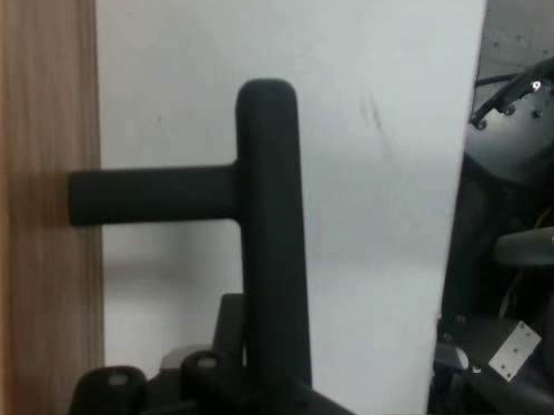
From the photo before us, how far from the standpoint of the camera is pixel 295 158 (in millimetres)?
131

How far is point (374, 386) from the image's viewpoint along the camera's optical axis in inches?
9.43

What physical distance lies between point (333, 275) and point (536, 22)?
739mm

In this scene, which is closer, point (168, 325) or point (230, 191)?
point (230, 191)

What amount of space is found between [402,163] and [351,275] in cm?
4.5

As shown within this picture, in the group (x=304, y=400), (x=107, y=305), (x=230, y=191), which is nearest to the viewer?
(x=304, y=400)

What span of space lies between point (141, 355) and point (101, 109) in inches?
3.40

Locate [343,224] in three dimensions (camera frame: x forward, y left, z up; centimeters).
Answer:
(24.2, -2.4, -0.6)

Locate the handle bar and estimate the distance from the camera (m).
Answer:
[272,235], 0.128 m

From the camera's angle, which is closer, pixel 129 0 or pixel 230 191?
pixel 230 191

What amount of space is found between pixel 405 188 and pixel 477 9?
74 mm

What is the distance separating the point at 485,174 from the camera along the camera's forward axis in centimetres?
69.0

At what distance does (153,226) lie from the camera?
0.235m

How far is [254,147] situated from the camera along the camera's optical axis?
12.9cm

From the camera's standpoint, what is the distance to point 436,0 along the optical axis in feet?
0.825

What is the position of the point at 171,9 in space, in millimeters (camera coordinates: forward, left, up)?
(241, 38, 71)

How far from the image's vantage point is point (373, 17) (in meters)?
0.249

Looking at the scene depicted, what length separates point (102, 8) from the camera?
0.238 meters
